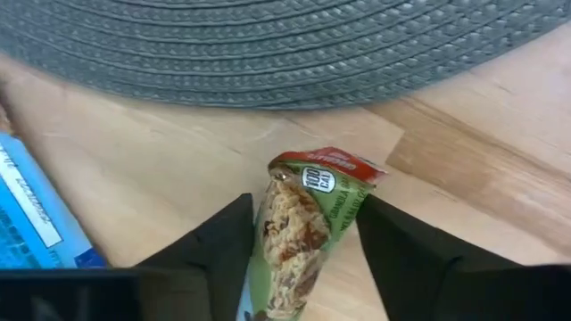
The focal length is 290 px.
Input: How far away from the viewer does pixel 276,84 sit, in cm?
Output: 9.8 cm.
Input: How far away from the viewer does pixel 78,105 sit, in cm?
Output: 11.2 cm.
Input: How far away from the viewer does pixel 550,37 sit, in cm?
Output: 8.4 cm.
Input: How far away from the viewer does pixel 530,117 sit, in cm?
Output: 9.1 cm.
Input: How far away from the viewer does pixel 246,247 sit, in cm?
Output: 9.2 cm.
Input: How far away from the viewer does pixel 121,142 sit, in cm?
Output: 11.4 cm.
